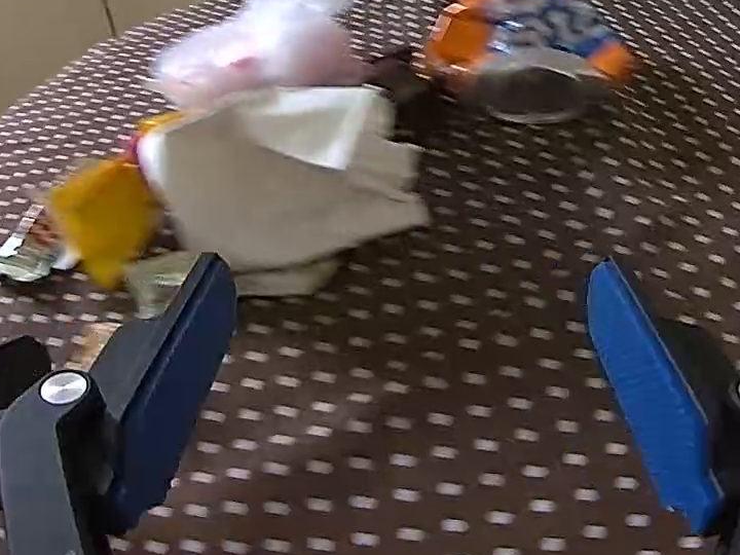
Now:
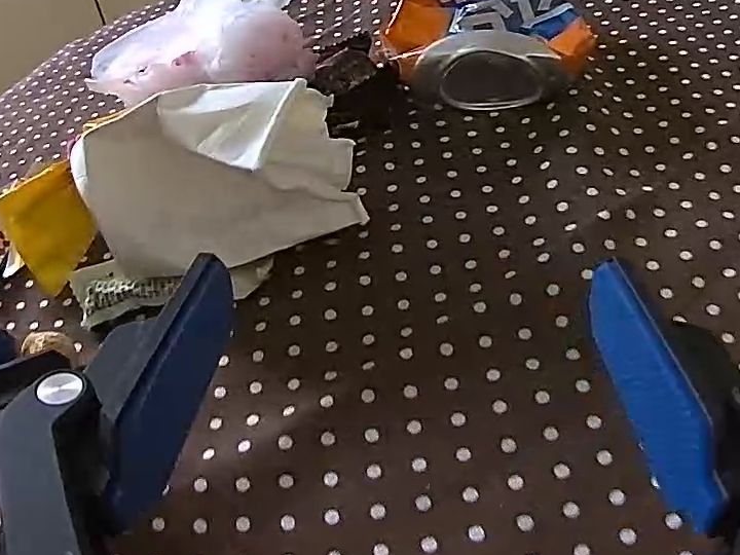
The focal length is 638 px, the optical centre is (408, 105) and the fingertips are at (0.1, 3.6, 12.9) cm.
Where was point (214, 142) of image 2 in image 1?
[295, 143]
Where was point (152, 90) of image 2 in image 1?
[207, 93]
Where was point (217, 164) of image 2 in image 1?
[301, 164]
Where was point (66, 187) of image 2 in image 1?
[125, 183]
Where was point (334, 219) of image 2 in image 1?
[399, 219]
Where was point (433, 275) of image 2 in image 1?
[484, 273]
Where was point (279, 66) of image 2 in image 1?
[334, 74]
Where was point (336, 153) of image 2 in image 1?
[399, 158]
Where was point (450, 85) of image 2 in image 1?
[500, 99]
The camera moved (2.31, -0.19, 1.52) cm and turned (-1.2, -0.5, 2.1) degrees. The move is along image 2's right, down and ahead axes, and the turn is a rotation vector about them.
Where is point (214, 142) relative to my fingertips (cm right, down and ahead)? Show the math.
Same point in image 1: (295, 143)
Lens distortion: small
With the camera's turn undone = (295, 143) rotated by (1.2, 0.5, -2.1) degrees = (302, 134)
Shift in x = 302 - 214 = 88 px
Pixels from centre = 302 - 408 = -106 px
Depth = (focal length · move right - pixels from centre · move ahead) / shift = (638 · 2.31 - (-106) · 1.52) / 88 = (1473.78 - (-161.12)) / 88 = 1634.9 / 88 = 18.6 cm
Right of the camera ≈ -5.8 cm
Down from the camera ≈ 1.1 cm
Offset = (right, down, depth) - fingertips = (-5.8, 1.1, 18.6) - (0.1, 3.6, 12.9) = (-5.9, -2.5, 5.7) cm
Would closing now pinch that exact spot? no
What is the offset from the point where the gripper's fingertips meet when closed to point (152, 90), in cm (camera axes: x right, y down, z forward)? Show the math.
Same point in image 1: (207, 93)
Lens distortion: too large to triangulate
Estimated depth ≈ 26.0 cm
Right of the camera ≈ -11.1 cm
Down from the camera ≈ -0.6 cm
Offset = (right, down, depth) - fingertips = (-11.1, -0.6, 26.0) - (0.1, 3.6, 12.9) = (-11.2, -4.2, 13.1) cm
Would closing now pinch that exact spot? no
